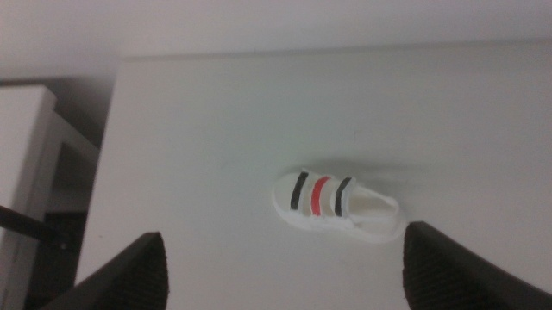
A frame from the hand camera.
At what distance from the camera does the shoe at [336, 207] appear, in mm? about 355mm
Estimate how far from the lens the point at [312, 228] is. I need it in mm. about 393mm
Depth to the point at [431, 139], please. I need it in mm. about 435mm
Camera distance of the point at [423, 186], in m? about 0.411m
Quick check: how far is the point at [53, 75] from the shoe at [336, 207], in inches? about 16.8in
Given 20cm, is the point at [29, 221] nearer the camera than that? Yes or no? no
